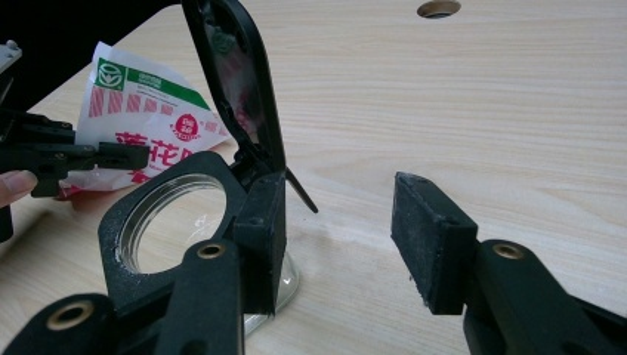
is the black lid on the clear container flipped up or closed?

the lid is flipped up.

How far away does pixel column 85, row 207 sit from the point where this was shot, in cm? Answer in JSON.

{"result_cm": 30.5}

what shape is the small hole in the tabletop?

round

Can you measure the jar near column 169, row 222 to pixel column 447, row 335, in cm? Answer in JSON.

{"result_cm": 22.0}

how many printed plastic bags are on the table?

there is one printed bag.

